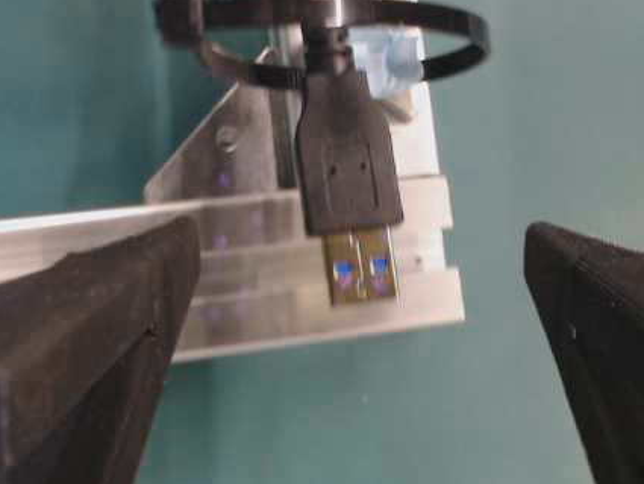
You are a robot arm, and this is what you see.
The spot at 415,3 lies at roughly 145 mm from the camera.
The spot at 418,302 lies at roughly 196 mm from the camera.
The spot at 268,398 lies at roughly 219 mm from the camera.
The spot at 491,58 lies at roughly 234 mm from the camera.
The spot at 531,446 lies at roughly 228 mm from the camera.
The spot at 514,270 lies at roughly 231 mm from the camera.
